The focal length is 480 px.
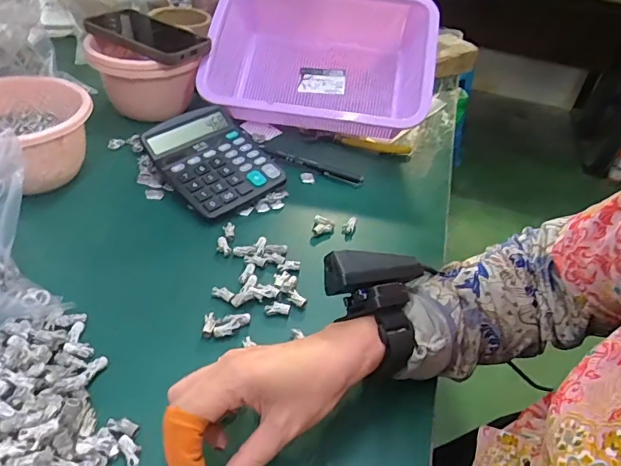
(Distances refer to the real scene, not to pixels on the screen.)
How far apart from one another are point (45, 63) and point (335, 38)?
1.393 feet

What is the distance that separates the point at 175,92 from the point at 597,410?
1.965 ft

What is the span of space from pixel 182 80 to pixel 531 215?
70.82 inches

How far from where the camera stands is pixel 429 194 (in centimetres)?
61.0

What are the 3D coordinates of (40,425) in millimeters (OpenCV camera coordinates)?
(-171, 122, 303)

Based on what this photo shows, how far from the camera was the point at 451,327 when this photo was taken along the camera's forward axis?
354 mm

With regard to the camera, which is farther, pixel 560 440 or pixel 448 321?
pixel 448 321

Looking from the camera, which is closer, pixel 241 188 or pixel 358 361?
pixel 358 361

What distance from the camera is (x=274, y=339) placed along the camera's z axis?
41.9 cm

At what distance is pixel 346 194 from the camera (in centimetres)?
58.8

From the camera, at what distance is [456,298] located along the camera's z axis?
362 mm

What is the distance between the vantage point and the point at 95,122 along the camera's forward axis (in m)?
0.683

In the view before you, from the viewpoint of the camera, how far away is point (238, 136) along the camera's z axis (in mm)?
603

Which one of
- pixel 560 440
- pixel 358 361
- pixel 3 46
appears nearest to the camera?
pixel 560 440

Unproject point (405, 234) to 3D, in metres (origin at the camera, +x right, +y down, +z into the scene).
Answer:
(0.109, 0.001, 0.548)

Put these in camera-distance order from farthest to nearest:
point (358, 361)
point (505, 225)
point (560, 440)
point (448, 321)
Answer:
point (505, 225), point (448, 321), point (358, 361), point (560, 440)

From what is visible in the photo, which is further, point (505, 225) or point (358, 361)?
point (505, 225)

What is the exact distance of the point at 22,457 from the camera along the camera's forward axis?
0.949ft

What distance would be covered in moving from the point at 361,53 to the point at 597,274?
1.823ft

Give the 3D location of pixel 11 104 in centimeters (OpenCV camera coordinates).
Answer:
(-35.3, -15.1, 56.4)

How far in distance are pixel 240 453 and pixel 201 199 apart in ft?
1.012

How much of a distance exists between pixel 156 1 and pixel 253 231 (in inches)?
23.21

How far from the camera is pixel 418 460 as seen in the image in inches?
13.33
